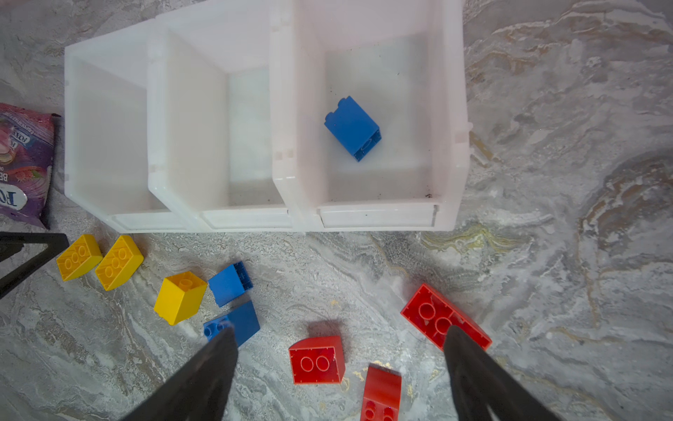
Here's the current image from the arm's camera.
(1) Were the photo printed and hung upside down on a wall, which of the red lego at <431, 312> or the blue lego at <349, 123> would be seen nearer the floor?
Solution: The blue lego.
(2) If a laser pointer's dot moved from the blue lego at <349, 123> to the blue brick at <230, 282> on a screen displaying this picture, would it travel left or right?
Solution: Left.
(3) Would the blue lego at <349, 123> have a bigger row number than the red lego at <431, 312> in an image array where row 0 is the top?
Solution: No.
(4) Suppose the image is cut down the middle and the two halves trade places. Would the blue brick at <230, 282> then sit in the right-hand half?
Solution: Yes.
